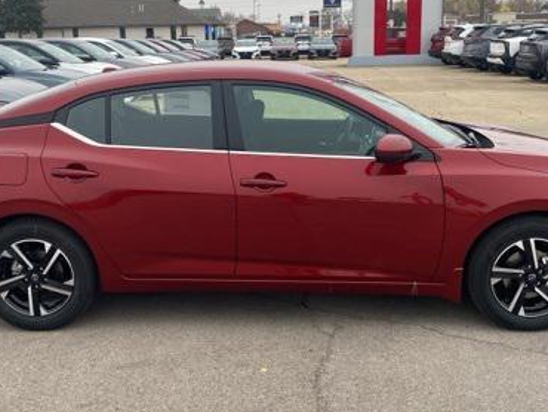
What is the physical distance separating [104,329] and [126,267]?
43 cm

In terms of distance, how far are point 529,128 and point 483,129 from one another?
25.0 feet

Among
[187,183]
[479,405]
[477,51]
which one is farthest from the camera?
[477,51]

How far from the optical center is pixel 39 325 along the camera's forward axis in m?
4.32

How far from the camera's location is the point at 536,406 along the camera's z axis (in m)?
3.43

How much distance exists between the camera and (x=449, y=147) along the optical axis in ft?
13.7

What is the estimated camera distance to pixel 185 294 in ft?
16.0

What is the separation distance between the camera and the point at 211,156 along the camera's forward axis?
13.6ft

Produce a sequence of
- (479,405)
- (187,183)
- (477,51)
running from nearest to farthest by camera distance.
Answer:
(479,405) → (187,183) → (477,51)

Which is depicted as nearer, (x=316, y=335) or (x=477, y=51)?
(x=316, y=335)

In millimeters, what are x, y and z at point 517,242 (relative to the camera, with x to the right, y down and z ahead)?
(1385, 205, 4081)

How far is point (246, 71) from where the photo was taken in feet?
14.0

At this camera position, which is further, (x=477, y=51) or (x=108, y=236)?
(x=477, y=51)

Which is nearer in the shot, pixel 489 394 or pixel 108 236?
pixel 489 394

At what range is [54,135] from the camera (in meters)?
4.23

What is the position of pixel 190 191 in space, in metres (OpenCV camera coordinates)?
(-0.48, -0.08, 4.08)

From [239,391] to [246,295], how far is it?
1.29 m

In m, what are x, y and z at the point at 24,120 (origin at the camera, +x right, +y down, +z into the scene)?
(-1.50, -0.51, 4.29)

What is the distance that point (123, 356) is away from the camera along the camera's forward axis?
13.1ft

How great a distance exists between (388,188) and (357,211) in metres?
0.21

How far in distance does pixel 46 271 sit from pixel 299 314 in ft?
5.11

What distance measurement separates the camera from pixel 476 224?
4.03 m

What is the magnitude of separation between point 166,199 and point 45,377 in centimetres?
115
